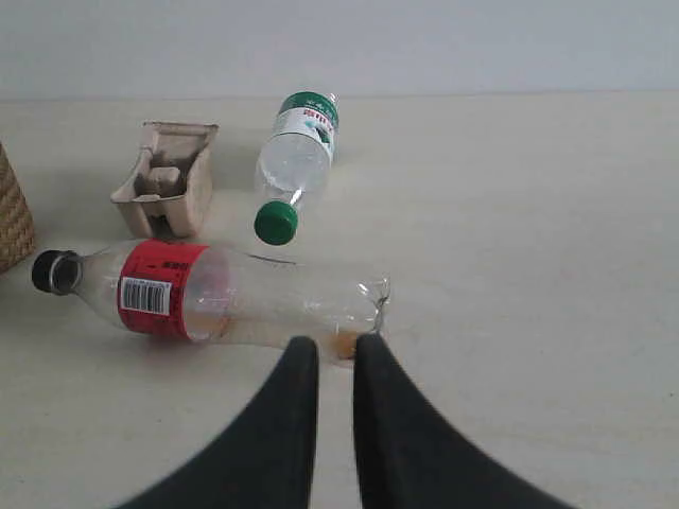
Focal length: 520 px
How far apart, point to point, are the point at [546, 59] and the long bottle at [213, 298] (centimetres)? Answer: 48.4 cm
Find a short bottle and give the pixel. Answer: [295, 163]
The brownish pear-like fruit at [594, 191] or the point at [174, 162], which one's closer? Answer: not in frame
